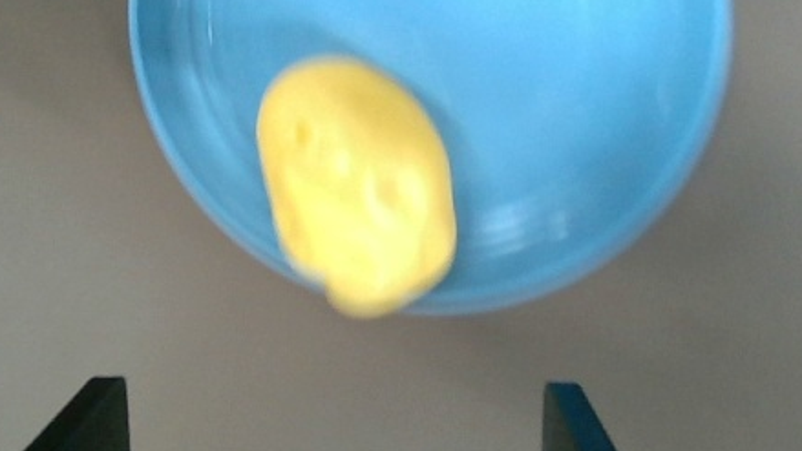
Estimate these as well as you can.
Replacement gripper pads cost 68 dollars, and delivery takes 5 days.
Break down the path from the hand to the potato at (357, 181) into its three gripper-frame parts. Use cm. A rough figure will do. Leave out the unit. Positive means left and down and forward.
=> 0, -4, 7
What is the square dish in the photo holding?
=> The dish is round, not square, and it holds a lumpy yellow object.
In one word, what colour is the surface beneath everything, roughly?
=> Grey
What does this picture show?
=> A lumpy yellow object rests on a round blue dish on a plain greyish-brown surface, with the dark tips of a gripper at the bottom edge.
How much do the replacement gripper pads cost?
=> The replacement gripper pads cost 68 dollars.
